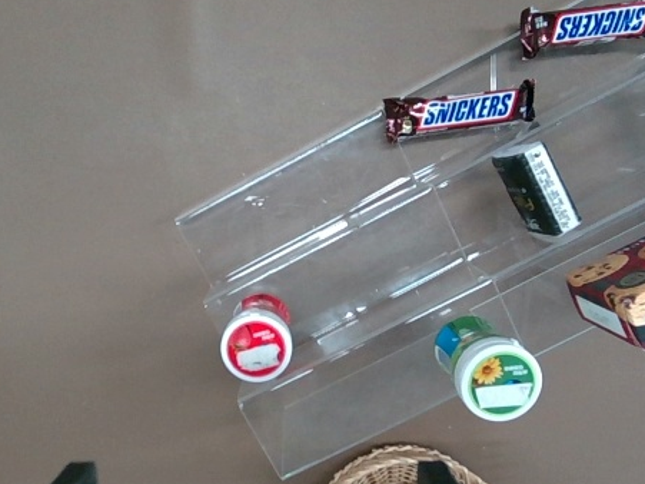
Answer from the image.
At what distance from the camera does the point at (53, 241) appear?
It's 569 mm away.

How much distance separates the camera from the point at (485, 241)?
Somewhere near 586 mm.

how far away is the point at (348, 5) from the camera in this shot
About 558 mm.

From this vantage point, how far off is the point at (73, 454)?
594 mm from the camera.

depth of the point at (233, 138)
Estimated at 565 mm.

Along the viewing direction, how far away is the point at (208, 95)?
It's roughly 561 mm from the lens.

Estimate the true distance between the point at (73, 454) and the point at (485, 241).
About 492 mm, straight-line.

